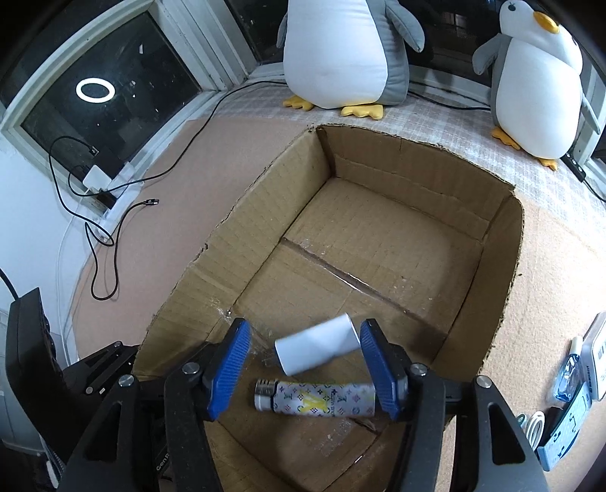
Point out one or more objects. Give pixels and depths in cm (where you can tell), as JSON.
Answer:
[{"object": "white case", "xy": [596, 355]}, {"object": "coiled white cable", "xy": [534, 424]}, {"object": "patterned lighter", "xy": [318, 401], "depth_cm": 13.0}, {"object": "small blue bottle", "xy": [568, 374]}, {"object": "cardboard box", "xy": [507, 265]}, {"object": "white plug charger", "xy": [96, 178]}]

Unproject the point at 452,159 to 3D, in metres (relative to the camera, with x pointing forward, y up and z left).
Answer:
(0.119, 0.067, -0.097)

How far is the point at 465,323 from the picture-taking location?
0.383 feet

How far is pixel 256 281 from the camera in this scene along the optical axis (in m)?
0.196

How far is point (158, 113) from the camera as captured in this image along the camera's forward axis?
0.382 meters

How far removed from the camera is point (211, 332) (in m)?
0.186

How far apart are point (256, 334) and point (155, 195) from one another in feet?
1.025

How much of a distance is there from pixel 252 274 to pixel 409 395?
159 mm

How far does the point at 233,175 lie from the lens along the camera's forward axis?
270 mm

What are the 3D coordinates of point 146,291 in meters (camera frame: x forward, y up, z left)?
(0.243, -0.037, 0.199)

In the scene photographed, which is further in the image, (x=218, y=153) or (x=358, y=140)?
(x=218, y=153)

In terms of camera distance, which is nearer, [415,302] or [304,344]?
[304,344]

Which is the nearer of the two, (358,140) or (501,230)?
(501,230)

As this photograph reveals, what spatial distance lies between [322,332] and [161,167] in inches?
16.73

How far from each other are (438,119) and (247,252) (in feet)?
0.920

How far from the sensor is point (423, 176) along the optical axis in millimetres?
149

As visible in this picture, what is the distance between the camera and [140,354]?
13.3 cm

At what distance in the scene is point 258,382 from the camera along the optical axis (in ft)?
0.477
